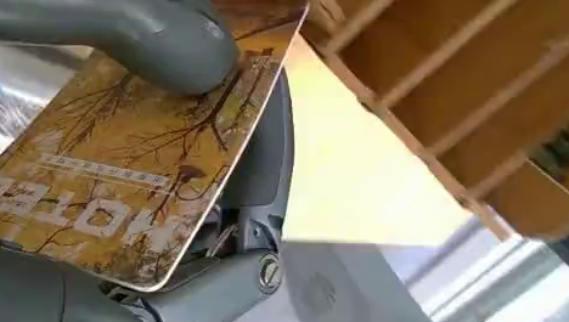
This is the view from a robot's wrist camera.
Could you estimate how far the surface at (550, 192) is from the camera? Roughly 19.4 centimeters from the viewpoint.
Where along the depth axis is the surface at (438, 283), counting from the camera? Looks like 313.3 centimeters.
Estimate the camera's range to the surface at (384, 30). Its depth is about 15.4 centimeters.
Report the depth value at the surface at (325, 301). About 125.2 centimeters from the camera.
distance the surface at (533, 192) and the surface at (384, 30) Around 8.7 centimeters.
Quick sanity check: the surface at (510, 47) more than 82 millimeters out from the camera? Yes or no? yes
